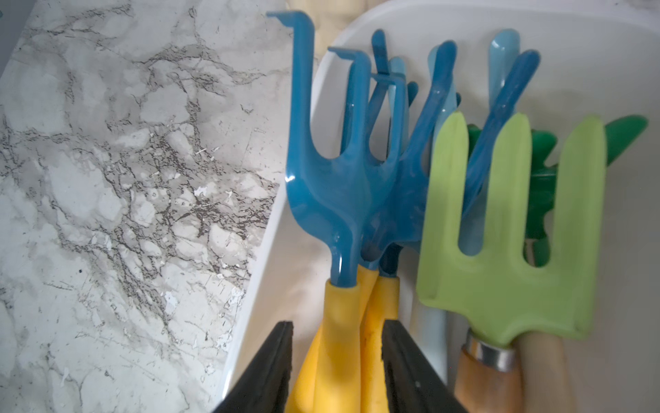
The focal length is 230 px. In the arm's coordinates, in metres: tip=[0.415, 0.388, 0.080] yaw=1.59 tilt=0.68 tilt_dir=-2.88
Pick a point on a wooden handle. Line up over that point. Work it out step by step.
Wooden handle: pixel (548, 390)
Spot straight below the gripper: (332, 337)
Offset right in the picture ≈ 0.087 m
Offset up in the picture ≈ -0.020 m
Picture right, in the arm's axes = (cos(yaw), sin(yaw)) = (cos(1.59), sin(1.59)) = (-0.019, 1.000)
Picture up, in the arm's axes = (-sin(yaw), cos(yaw)) = (-1.000, -0.019)
Move = offset right × picture right + offset up × picture up = 0.087 × (-0.019, 1.000) + (-0.020) × (-1.000, -0.019) = (0.018, 0.087) m
New position = tip + move = (0.415, 0.388) + (0.018, 0.087) = (0.433, 0.475) m
Distance to move = √(0.018² + 0.087²) = 0.089 m
Lined up before moving (within 0.02 m)? 0.089 ≥ 0.02, so no
